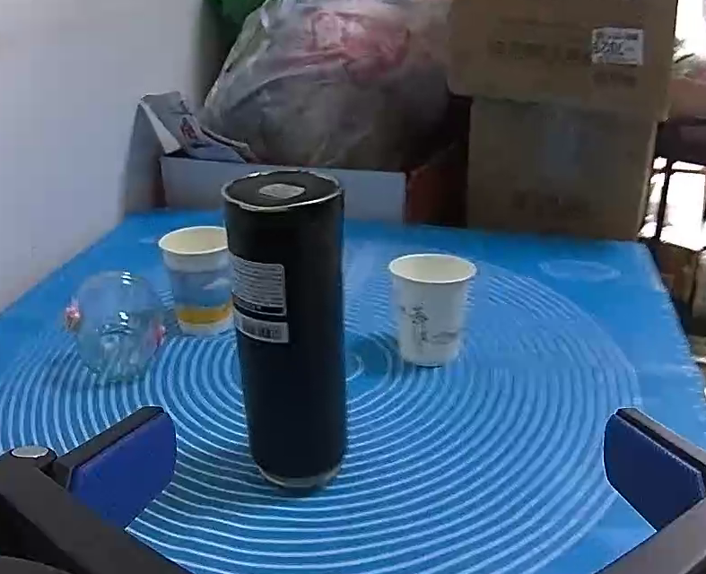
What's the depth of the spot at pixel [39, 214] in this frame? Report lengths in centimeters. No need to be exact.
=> 71 cm
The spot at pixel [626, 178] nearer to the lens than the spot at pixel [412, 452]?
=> nope
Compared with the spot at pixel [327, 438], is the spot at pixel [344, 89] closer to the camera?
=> nope
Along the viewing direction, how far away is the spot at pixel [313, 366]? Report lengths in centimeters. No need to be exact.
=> 37 cm
